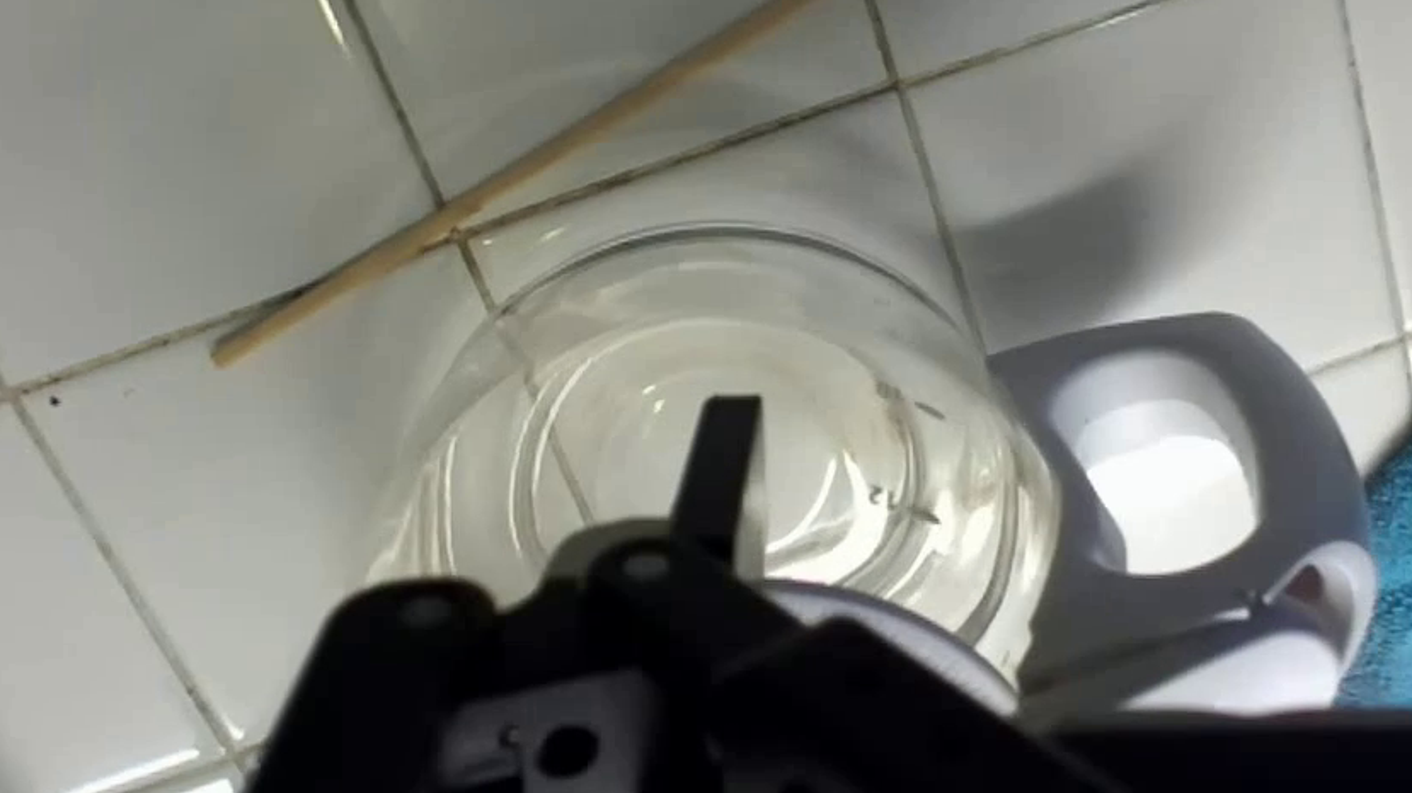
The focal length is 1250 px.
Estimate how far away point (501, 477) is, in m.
0.316
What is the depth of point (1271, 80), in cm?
31.4
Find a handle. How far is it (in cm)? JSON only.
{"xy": [1113, 380], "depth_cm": 28.8}
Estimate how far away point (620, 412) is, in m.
0.313
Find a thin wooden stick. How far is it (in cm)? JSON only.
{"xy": [394, 252], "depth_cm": 29.8}
